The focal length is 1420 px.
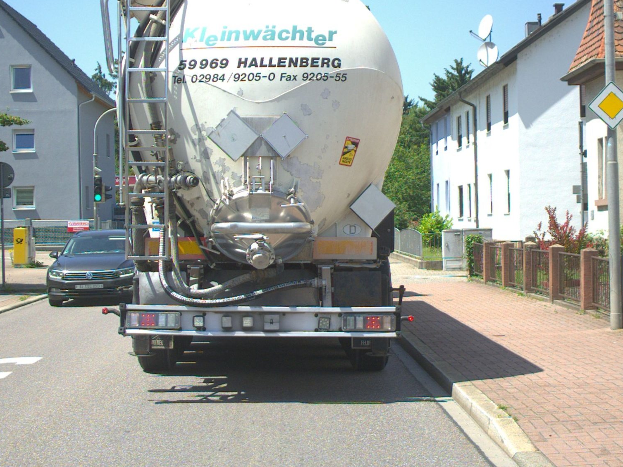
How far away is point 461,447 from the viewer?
31.7 ft

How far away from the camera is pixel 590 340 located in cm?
1596

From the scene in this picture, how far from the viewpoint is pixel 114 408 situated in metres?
11.5

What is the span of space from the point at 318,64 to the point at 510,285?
16.1 m

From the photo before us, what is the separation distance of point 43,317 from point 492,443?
15.4 meters

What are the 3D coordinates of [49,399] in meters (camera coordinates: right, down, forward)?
(-2.26, 1.43, 12.23)

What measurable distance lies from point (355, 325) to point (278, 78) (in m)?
2.09

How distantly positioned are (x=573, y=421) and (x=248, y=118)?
3.59 m

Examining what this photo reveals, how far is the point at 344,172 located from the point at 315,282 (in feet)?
3.40

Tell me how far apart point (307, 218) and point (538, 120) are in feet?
104

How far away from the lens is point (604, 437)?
30.9 ft

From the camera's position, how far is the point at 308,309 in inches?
472

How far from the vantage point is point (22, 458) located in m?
9.16

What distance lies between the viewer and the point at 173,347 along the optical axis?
13.7 metres

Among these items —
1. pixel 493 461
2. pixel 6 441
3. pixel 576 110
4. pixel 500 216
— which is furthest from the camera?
pixel 500 216

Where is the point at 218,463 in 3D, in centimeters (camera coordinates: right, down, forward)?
(-59, 144, 895)

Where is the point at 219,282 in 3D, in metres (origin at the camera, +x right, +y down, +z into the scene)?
(-0.79, 0.42, 12.16)

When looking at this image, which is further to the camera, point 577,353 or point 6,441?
point 577,353

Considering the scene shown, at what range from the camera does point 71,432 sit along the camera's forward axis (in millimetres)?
10082

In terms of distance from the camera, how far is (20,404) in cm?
1202

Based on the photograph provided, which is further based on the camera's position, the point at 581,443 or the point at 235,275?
the point at 235,275

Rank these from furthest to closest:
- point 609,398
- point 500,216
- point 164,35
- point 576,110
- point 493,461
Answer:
point 500,216
point 576,110
point 164,35
point 609,398
point 493,461

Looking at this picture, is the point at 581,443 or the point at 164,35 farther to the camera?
the point at 164,35
